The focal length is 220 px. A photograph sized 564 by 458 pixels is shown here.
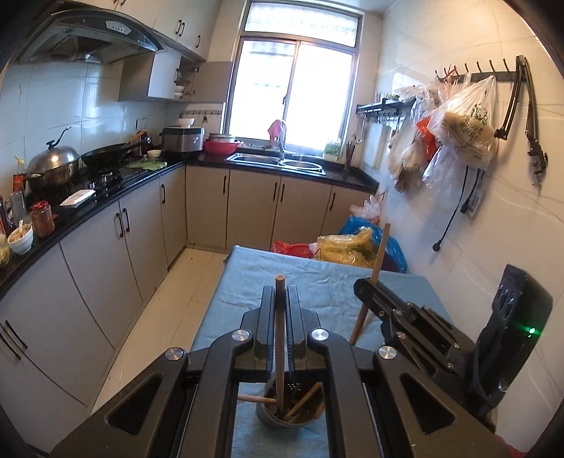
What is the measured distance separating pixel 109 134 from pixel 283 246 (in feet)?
4.789

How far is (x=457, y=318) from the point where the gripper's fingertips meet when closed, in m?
0.806

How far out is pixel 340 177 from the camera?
1.540 metres

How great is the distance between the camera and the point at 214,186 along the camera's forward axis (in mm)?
1526

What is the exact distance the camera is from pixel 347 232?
3.647ft

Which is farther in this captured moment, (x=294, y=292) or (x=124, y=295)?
(x=124, y=295)

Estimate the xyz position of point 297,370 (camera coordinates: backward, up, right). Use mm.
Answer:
(-65, -47, 6)

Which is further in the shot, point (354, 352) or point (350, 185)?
point (350, 185)

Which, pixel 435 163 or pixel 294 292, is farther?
pixel 435 163

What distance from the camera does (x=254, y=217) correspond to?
1.634 meters

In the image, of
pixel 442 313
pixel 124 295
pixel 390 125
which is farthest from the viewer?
pixel 390 125

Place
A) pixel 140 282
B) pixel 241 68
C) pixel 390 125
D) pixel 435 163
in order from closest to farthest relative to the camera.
pixel 435 163 < pixel 140 282 < pixel 390 125 < pixel 241 68

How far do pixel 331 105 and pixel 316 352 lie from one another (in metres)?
2.156

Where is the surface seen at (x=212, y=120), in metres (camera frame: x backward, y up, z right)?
(-1.767, 1.092, -0.638)

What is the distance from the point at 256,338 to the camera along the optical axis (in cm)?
7.8

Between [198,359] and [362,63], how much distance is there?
7.463 ft

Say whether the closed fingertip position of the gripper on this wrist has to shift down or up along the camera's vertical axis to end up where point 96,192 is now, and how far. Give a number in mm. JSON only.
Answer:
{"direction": "up", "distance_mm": 227}

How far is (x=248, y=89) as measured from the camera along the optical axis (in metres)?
1.740

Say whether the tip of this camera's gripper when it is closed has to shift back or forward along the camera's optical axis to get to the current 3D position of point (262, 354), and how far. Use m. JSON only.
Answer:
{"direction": "back", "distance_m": 0.060}

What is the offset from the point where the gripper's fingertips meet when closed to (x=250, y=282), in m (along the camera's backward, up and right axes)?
(-0.409, -0.082, -0.076)

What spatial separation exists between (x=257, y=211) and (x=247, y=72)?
1.427 m

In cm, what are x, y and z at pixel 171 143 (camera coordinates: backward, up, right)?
(-132.7, 67.0, -78.6)

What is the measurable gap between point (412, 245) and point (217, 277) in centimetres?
131.7

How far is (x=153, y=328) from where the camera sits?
104.0 cm

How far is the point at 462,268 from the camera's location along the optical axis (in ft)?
1.901

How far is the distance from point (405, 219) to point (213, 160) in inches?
52.56

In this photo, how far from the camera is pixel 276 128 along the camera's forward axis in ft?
5.207
